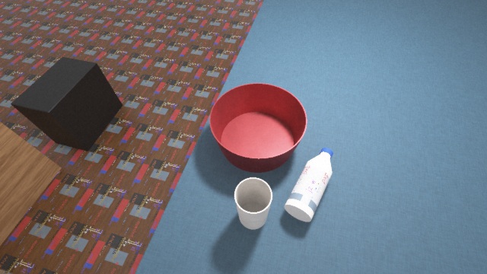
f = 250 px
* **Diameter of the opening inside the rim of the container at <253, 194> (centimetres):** 6.9 centimetres
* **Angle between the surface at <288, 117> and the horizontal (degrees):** 80 degrees
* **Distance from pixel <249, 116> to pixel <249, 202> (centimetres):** 26.8 centimetres
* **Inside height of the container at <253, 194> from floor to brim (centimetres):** 12.0 centimetres
